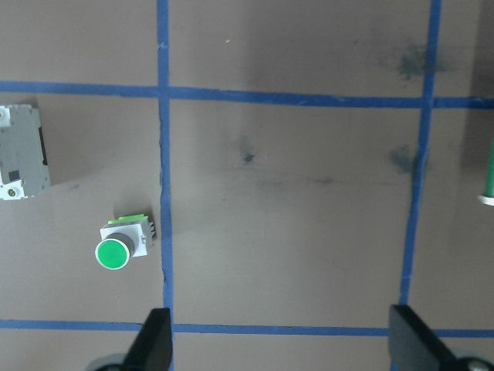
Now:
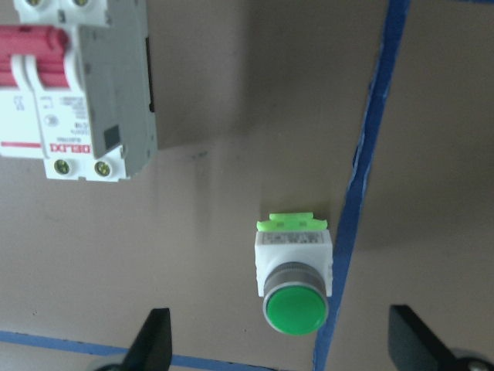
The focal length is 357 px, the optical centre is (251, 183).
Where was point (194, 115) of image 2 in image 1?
[70, 165]
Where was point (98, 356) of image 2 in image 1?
[23, 330]
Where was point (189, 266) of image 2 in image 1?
[76, 256]
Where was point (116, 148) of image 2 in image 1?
[17, 181]
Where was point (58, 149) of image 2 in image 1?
out of view
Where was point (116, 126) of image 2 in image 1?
[17, 170]
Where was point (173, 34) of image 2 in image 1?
[54, 124]
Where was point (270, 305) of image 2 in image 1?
[98, 252]
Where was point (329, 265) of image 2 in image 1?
[140, 236]
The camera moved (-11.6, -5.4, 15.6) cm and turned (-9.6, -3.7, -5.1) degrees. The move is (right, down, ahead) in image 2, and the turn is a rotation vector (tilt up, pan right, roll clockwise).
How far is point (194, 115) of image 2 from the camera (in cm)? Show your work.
Same point in image 1: (70, 165)
Lens distortion: small
With the camera's turn undone = (70, 165) rotated by (9.6, 3.7, 5.1) degrees = (99, 90)
Parallax in x = 99 - 194 = -95 px
Pixels from centre = 99 - 251 = -152 px
Depth = (focal length * move right - pixels from centre * move ahead) / parallax = (357 * (-11.6) - (-152) * 15.6) / (-95) = (-4141.2 - (-2371.2)) / (-95) = -1770 / (-95) = 18.6 cm
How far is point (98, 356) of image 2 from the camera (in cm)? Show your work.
Same point in image 1: (23, 330)
Lens distortion: small
With the camera's turn undone = (23, 330) rotated by (9.6, 3.7, 5.1) degrees = (55, 242)
Parallax in y = 242 - 356 = -114 px
Pixels from centre = 242 - 183 = 59 px
Depth = (focal length * move down - pixels from centre * move ahead) / parallax = (357 * (-5.4) - 59 * 15.6) / (-114) = (-1927.8 - 920.4) / (-114) = -2848.2 / (-114) = 25.0 cm
